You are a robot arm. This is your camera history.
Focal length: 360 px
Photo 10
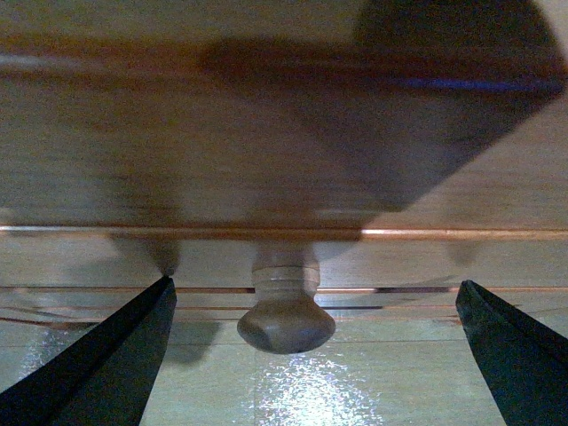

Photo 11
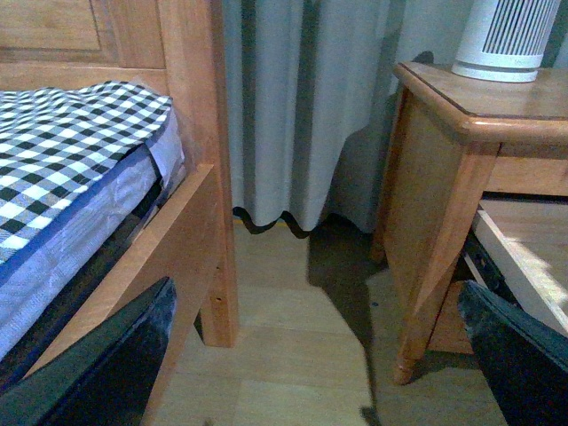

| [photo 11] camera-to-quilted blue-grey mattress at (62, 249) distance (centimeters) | 23.8 |
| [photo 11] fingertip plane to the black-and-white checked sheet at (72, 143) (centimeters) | 20.2 |
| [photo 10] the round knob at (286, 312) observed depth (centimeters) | 9.3 |
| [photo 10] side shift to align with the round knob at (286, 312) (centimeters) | left 0.8 |
